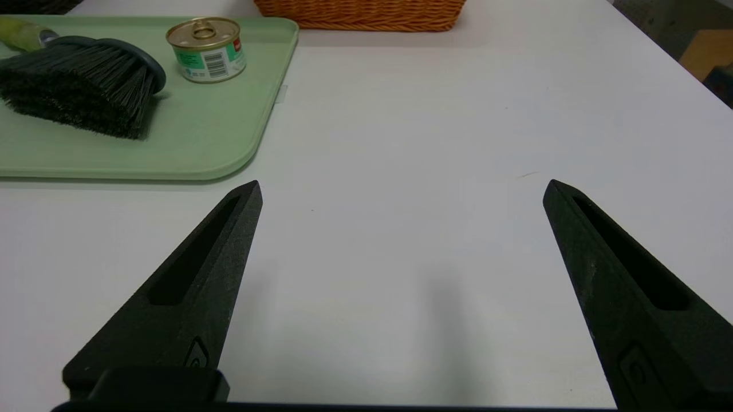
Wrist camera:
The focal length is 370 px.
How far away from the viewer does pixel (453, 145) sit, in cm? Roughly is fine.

29 centimetres

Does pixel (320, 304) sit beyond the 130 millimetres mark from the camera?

yes

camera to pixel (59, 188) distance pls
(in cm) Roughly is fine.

25 centimetres

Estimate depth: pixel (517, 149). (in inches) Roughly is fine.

11 inches

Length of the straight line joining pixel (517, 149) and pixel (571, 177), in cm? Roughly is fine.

4 centimetres

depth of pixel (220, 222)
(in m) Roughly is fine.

0.10 metres

